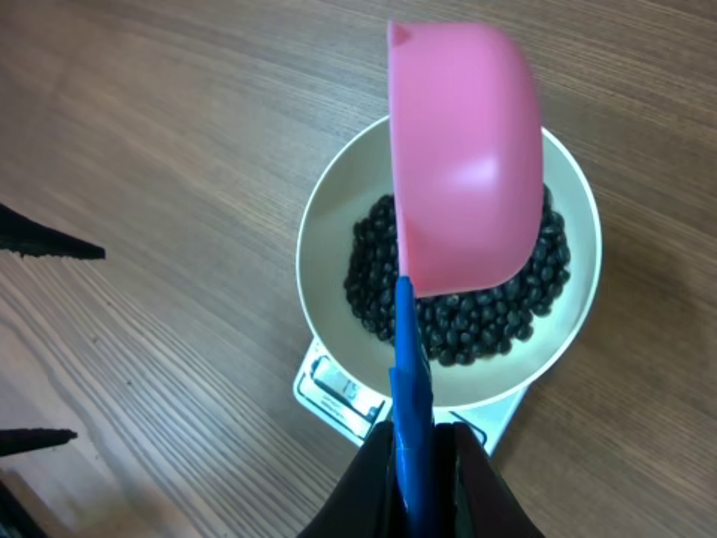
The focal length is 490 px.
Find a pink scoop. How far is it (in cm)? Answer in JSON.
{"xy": [465, 109], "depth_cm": 12.9}
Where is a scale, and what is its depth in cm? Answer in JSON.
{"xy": [345, 404], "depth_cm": 35.3}
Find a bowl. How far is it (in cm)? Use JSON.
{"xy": [356, 181], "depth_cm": 30.3}
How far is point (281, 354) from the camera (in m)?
0.40
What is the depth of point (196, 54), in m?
0.47
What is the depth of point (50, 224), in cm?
50.8
